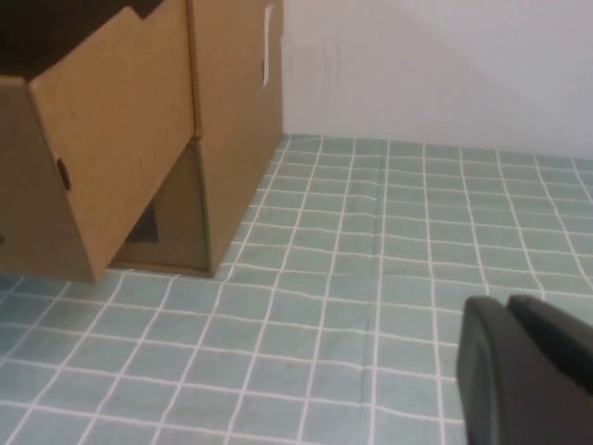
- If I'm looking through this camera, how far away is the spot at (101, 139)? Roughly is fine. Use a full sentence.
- From the lens, the spot at (101, 139) is about 31cm away.
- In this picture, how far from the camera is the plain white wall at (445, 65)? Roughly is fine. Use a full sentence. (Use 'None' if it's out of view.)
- Relative to the camera, the plain white wall at (445, 65) sits at a depth of 73cm.
